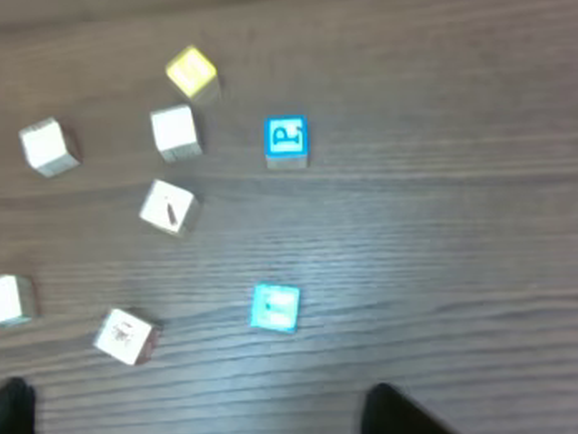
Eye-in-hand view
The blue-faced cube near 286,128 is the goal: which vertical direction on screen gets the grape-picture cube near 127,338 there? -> Up.
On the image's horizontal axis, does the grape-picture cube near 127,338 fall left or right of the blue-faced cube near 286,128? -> Left.
